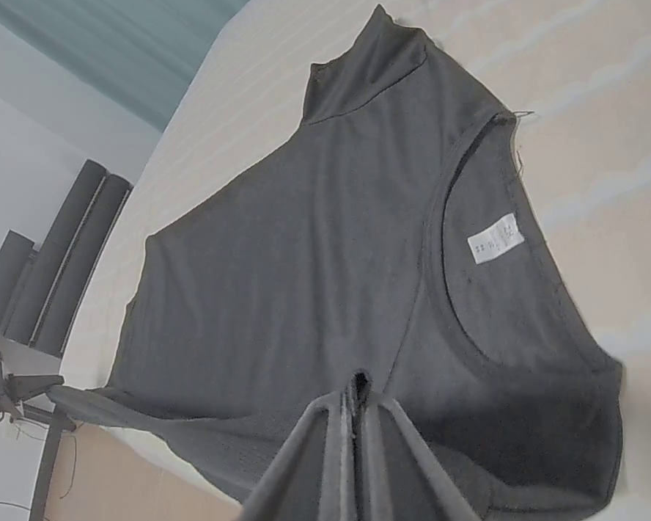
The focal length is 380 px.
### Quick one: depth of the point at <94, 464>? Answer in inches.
67 inches or so.

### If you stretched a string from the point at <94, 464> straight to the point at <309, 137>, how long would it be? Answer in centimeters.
Straight line: 212 centimeters.

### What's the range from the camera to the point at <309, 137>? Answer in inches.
Looks like 16 inches.

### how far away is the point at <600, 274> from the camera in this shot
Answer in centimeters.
It's about 16 centimeters away.

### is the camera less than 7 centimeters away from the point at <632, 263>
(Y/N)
N.

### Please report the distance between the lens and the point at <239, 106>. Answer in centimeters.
It's roughly 66 centimeters from the lens.

